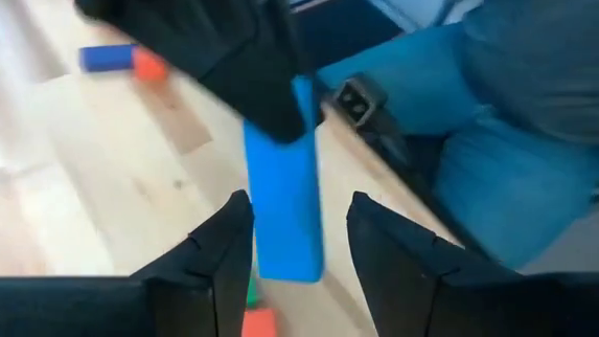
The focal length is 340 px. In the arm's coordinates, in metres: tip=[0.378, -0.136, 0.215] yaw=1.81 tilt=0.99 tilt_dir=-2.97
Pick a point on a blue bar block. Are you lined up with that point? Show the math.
Blue bar block: pixel (281, 163)
Where the gripper would land, going straight down: (290, 233)
Gap right in the image ≈ -0.006 m
Gap up in the image ≈ 0.019 m
Image right, in the arm's axes = (cos(yaw), sin(yaw)) = (cos(1.81), sin(1.81)) = (-0.237, 0.972)
Image up, in the arm's axes = (-sin(yaw), cos(yaw)) = (-0.972, -0.237)
Move = gap right × image right + gap up × image up = -0.006 × (-0.237, 0.972) + 0.019 × (-0.972, -0.237) = (-0.017, -0.010) m
New position = tip + move = (0.378, -0.136) + (-0.017, -0.010) = (0.361, -0.146) m
Length of the move = √((-0.017)² + (-0.010)²) = 0.01972 m
Lined up (within 0.02 m)? 0.01972 < 0.02, so yes
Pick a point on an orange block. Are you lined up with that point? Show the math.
Orange block: pixel (258, 317)
Where the gripper would land, going straight down: (290, 233)
Gap right in the image ≈ 0.000 m
Gap up in the image ≈ 0.001 m
Image right, in the arm's axes = (cos(yaw), sin(yaw)) = (cos(1.81), sin(1.81)) = (-0.237, 0.972)
Image up, in the arm's axes = (-sin(yaw), cos(yaw)) = (-0.972, -0.237)
Move = gap right × image right + gap up × image up = 0.000 × (-0.237, 0.972) + 0.001 × (-0.972, -0.237) = (-0.001, 0.000) m
New position = tip + move = (0.378, -0.136) + (-0.001, 0.000) = (0.377, -0.136) m
Length of the move = √((-0.001)² + 0.000²) = 0.001 m
Lined up (within 0.02 m)? 0.001 < 0.02, so yes
